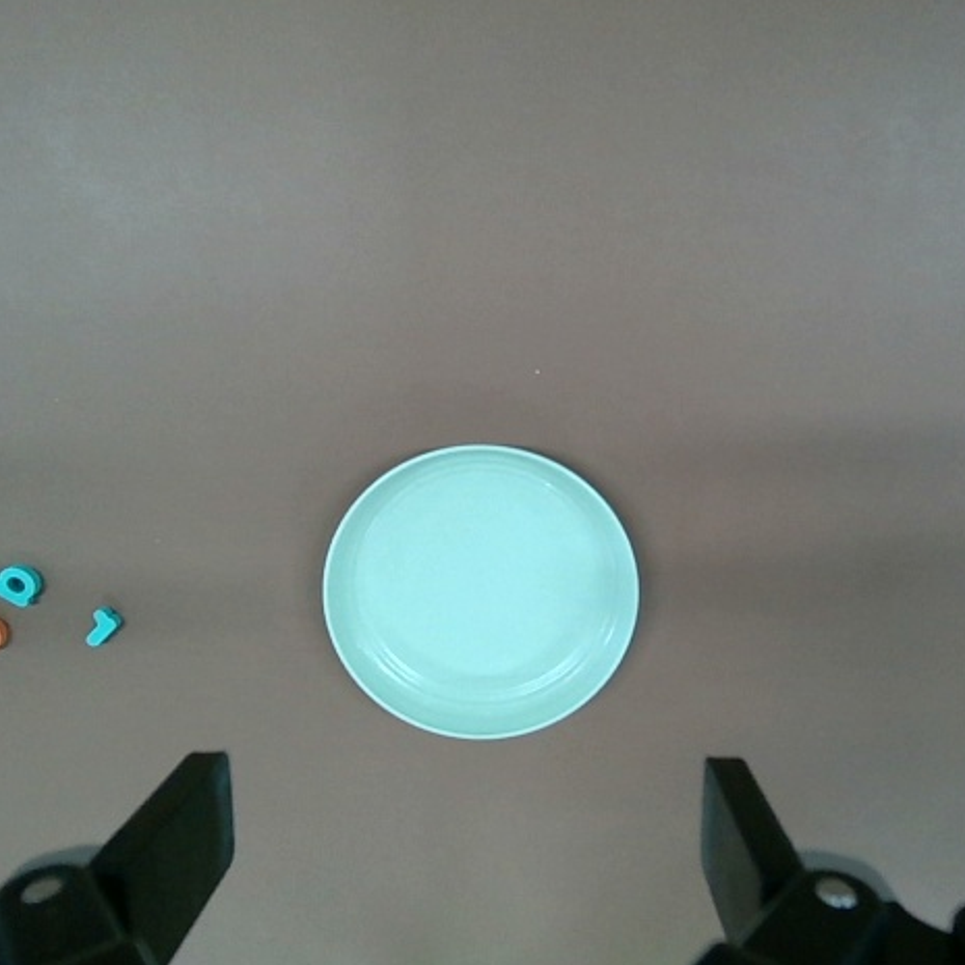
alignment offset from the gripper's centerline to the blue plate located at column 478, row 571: 1.8cm left and 3.9cm down
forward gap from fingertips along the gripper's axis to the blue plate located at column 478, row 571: 35.6cm
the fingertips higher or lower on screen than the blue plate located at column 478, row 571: lower
